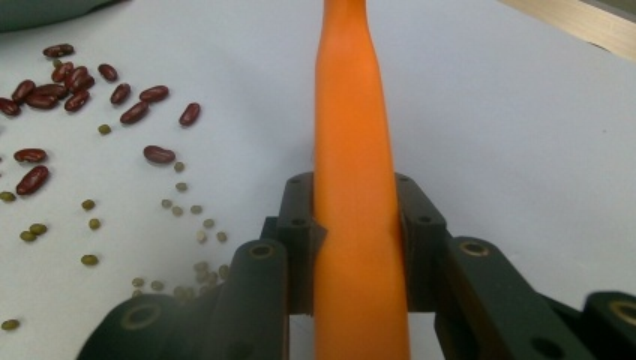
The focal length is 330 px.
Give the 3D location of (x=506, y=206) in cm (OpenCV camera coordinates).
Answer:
(9.7, 1.3, 16.6)

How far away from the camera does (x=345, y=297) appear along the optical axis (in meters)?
0.071

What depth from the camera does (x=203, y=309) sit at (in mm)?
63

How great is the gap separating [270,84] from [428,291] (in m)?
0.157

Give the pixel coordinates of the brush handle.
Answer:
(353, 113)

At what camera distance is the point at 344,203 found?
78 mm

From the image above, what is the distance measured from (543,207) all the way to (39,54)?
30.4 centimetres

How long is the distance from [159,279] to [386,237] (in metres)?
0.107

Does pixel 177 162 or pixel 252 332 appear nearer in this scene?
pixel 252 332

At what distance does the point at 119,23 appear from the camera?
219 mm

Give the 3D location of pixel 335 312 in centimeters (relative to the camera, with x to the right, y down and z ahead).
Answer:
(0.4, 2.9, 7.1)

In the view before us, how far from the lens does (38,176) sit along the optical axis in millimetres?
154

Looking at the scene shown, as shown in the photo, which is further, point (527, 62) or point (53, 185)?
point (527, 62)

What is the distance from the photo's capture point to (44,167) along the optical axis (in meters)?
0.157

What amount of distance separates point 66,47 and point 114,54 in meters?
0.027

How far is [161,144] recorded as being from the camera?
0.565ft

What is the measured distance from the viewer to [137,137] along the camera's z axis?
0.568ft

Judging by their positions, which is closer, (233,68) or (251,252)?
(251,252)
